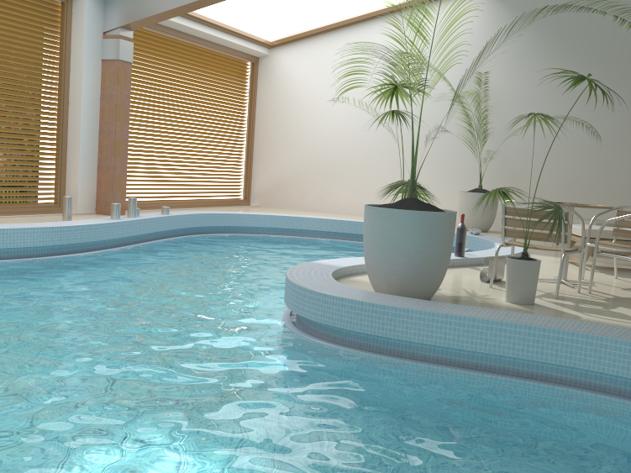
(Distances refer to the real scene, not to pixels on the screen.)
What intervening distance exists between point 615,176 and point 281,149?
20.5 feet

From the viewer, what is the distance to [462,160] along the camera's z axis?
1348 centimetres

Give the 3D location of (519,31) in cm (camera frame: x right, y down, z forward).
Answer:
(354, -356, 1295)

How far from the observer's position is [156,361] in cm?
419

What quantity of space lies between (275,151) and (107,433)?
1222 centimetres

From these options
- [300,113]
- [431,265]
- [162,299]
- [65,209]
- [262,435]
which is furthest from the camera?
[300,113]

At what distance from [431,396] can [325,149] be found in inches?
432

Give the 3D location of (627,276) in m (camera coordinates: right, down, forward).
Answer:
(3.15, 0.41, 7.56)

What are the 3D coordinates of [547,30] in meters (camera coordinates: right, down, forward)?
(3.96, -3.52, 12.76)

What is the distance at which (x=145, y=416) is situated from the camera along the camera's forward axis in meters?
3.30

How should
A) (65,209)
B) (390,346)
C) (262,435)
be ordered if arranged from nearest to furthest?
(262,435), (390,346), (65,209)

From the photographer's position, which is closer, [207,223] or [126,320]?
[126,320]

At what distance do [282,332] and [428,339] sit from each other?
1116 mm

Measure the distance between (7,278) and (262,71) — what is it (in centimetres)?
945

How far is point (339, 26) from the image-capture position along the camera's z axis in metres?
14.2

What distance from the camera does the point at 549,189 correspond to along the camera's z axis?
12903 millimetres

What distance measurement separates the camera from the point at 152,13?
10106mm

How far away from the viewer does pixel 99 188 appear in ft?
34.9

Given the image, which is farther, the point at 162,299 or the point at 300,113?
the point at 300,113

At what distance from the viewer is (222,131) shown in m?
14.5

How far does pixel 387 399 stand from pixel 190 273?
4.05 m

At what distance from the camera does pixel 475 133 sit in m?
12.5
